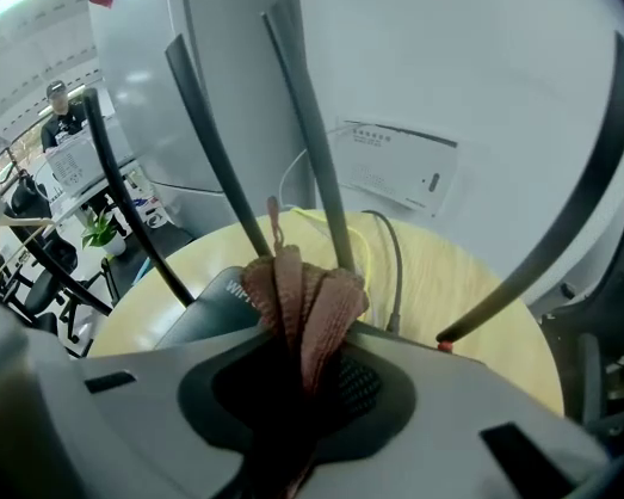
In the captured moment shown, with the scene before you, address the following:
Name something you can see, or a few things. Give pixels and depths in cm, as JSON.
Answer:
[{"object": "router", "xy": [209, 297], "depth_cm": 14.5}]

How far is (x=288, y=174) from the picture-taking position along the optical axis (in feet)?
2.315

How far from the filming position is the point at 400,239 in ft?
0.792

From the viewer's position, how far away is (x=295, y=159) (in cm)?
72.2

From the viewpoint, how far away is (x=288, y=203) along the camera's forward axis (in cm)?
77.7

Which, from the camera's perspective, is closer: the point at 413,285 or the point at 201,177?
the point at 413,285

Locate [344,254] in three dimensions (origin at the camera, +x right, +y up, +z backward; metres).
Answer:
(0.021, -0.004, -0.116)

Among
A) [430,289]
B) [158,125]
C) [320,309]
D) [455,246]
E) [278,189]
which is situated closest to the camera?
[320,309]

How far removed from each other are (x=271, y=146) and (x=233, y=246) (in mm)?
457

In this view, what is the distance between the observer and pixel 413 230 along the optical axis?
25.0cm

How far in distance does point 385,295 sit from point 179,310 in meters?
0.241

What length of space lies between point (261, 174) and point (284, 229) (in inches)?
14.84

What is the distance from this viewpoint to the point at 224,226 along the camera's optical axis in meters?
0.502

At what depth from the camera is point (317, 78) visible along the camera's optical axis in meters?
0.356

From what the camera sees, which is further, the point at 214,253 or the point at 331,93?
the point at 331,93

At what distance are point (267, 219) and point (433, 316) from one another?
0.262 m

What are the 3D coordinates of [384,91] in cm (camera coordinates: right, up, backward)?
(16.9, 34.9, -30.6)

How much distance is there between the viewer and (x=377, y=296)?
0.189 metres
